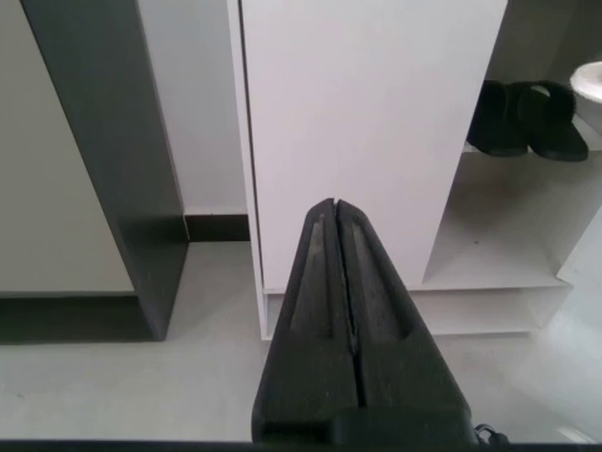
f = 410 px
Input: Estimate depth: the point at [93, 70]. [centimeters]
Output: About 46.9 centimeters from the camera.
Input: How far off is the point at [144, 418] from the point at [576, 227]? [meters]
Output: roughly 0.713 meters
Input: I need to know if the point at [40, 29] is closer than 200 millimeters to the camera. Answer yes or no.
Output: no
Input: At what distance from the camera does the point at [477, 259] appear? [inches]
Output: 27.1 inches.
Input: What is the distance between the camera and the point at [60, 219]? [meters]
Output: Depth: 0.512 meters.
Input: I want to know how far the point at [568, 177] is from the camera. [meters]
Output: Its depth is about 0.639 meters.
